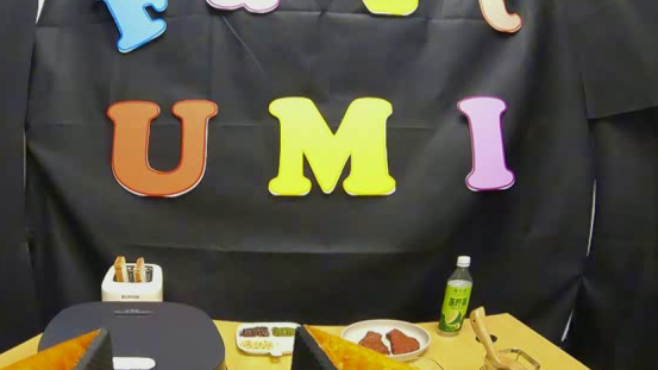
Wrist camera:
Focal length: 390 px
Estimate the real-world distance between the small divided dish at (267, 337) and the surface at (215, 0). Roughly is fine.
Around 103 centimetres.

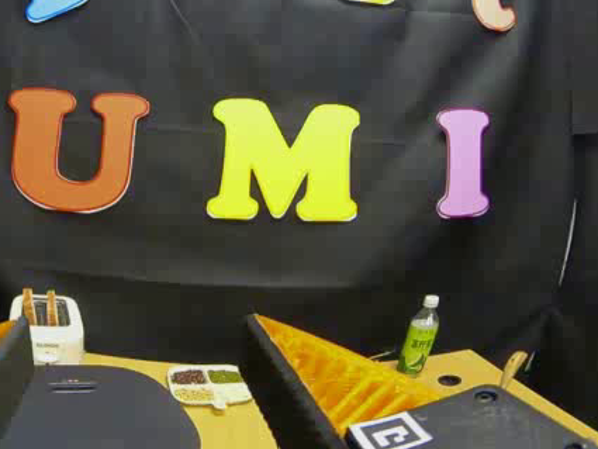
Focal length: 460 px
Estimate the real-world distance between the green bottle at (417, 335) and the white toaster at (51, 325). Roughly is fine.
Around 67 centimetres.

